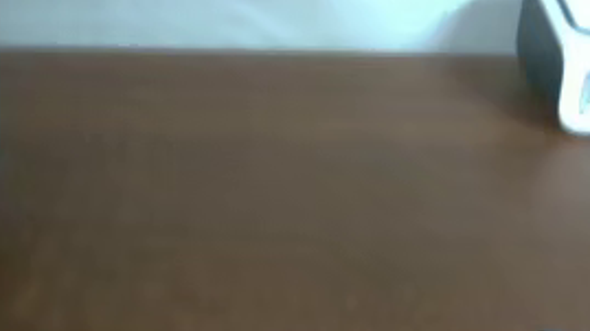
Prompt: Depth to the surface at (16, 123), please.
(A) 0.34m
(B) 0.51m
Response: (B) 0.51m

Prompt: Of the surface at (169, 112) and the surface at (121, 242), is the latter farther from the camera?
(A) Yes
(B) No
Response: (B) No

Prompt: Of the surface at (106, 329) and the surface at (428, 176), which is a longer way from the camera?
(A) the surface at (428, 176)
(B) the surface at (106, 329)
Response: (A) the surface at (428, 176)

Prompt: I want the one farther from the camera, the surface at (264, 119) or the surface at (143, 38).
(A) the surface at (264, 119)
(B) the surface at (143, 38)
Response: (B) the surface at (143, 38)

Prompt: distance from the surface at (264, 119) to the surface at (169, 112)?
(A) 0.07m
(B) 0.10m
Response: (A) 0.07m

